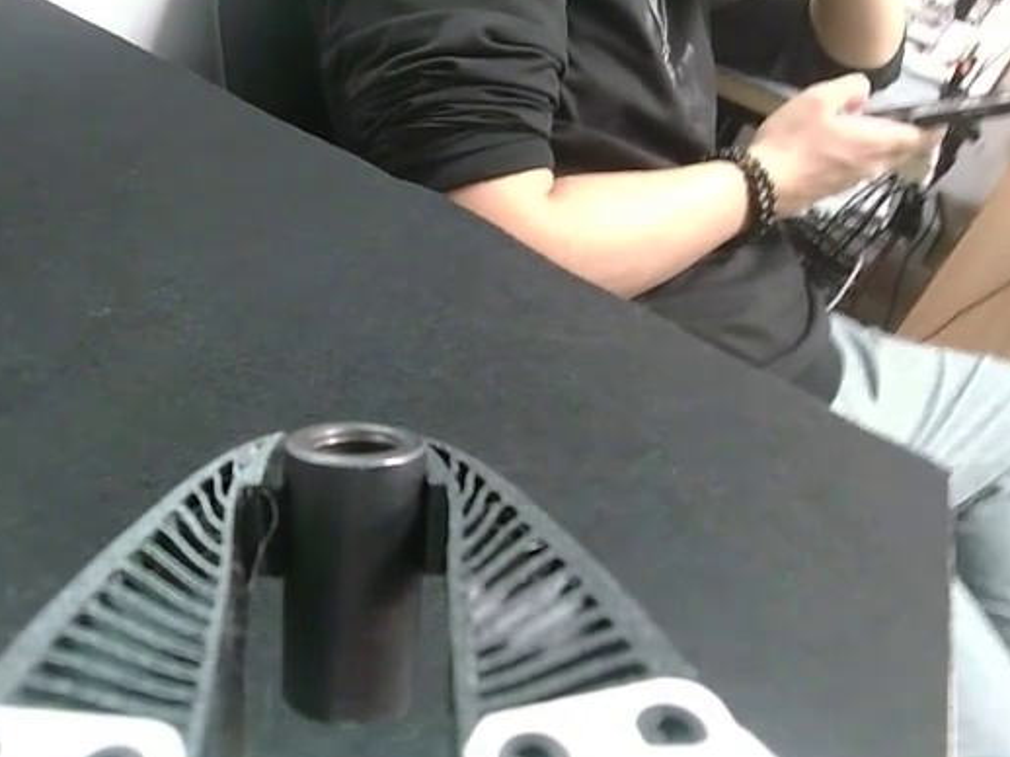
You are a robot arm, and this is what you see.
**Question:** What gripper opening do I need for the black sleeve in mm?
**Answer:** 20 mm

**Question:** What's the real length of the black sleeve, longest dimension in mm?
**Answer:** 42 mm

